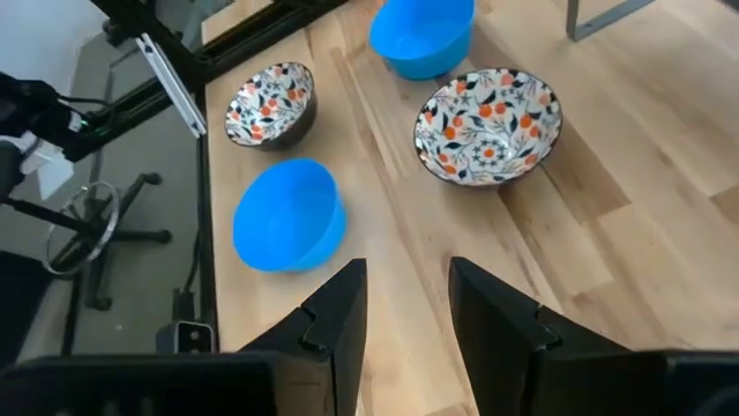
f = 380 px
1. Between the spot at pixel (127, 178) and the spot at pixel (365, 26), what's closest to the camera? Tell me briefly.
The spot at pixel (365, 26) is closest.
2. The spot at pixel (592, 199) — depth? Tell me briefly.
The depth is 309 mm.
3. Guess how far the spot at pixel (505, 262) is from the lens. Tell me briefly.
Maybe 314 mm.
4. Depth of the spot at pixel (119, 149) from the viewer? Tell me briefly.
Roughly 2390 mm from the viewpoint.
